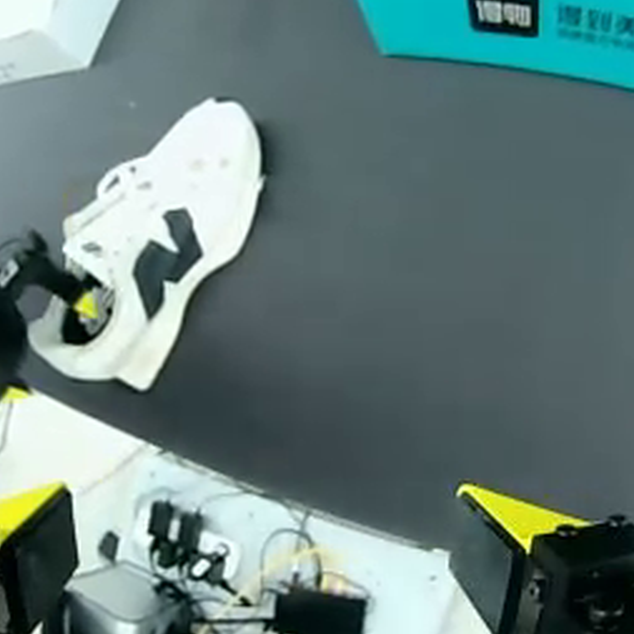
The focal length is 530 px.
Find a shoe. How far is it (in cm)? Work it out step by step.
Position in the image: (171, 216)
Edges: (63, 371), (239, 105)
Apparent span = sqrt((239 - 63)^2 + (371 - 105)^2) = 319 px
Actual span: about 28.0 cm
Depth = focal length * actual span / apparent span = 530 * 28.0 / 319 = 46.5 cm
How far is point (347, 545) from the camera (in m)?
1.020
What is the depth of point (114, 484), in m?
1.408
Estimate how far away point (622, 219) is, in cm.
35.2
